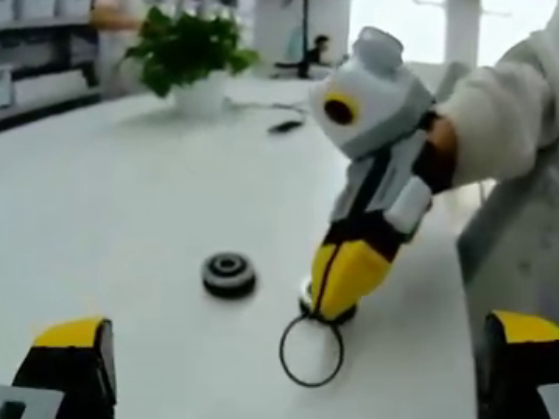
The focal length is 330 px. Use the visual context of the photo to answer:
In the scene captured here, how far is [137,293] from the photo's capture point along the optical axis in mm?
249

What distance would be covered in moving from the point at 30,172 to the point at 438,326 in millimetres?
645

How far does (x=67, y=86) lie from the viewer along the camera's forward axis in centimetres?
210.3

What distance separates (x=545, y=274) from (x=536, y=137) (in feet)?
0.399

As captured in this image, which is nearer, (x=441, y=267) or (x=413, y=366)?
(x=413, y=366)

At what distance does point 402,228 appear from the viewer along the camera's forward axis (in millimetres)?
185

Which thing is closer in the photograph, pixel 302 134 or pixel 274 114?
pixel 302 134

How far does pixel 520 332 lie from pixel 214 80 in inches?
34.09

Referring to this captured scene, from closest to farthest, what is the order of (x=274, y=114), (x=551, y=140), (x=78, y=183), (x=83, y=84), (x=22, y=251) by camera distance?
(x=551, y=140) → (x=22, y=251) → (x=78, y=183) → (x=274, y=114) → (x=83, y=84)

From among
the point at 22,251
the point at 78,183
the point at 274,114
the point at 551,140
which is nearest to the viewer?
the point at 551,140

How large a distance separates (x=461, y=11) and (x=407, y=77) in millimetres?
5531

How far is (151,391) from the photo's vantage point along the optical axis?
6.69 inches

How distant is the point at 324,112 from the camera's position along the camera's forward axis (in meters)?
0.228

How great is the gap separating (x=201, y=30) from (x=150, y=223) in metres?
0.594

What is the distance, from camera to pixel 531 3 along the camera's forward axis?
11.075ft

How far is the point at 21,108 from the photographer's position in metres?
1.660

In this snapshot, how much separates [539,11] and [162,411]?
623.2cm

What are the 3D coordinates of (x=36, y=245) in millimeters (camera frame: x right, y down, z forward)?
(-264, 48, 289)

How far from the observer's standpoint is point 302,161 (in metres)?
0.542

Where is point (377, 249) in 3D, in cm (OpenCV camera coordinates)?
(5.6, 2.4, 18.3)

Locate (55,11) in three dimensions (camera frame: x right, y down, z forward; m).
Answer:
(-1.561, -1.267, 1.562)

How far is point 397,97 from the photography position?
0.197 metres

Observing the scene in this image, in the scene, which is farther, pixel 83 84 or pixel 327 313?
pixel 83 84
